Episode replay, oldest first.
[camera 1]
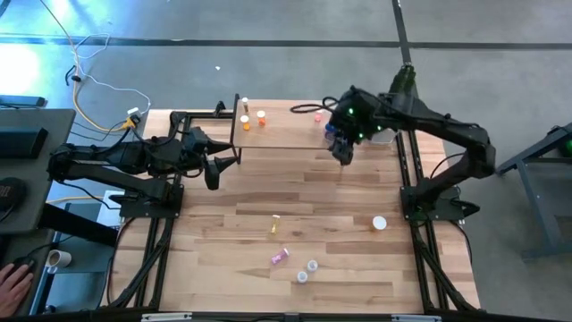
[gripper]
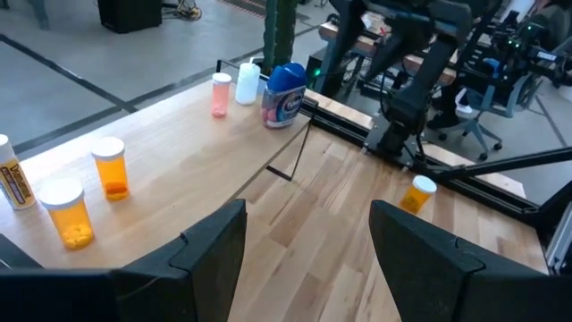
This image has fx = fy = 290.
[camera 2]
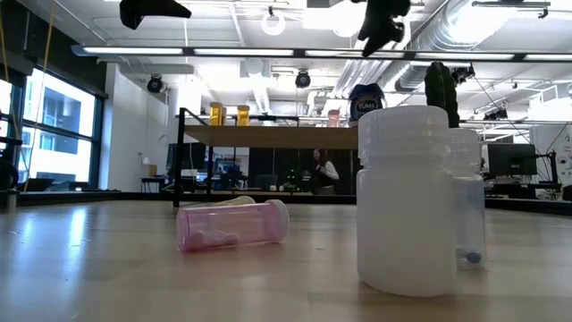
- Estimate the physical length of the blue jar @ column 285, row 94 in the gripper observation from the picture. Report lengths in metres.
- 0.098 metres
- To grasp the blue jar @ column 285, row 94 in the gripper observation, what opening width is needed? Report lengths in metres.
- 0.061 metres
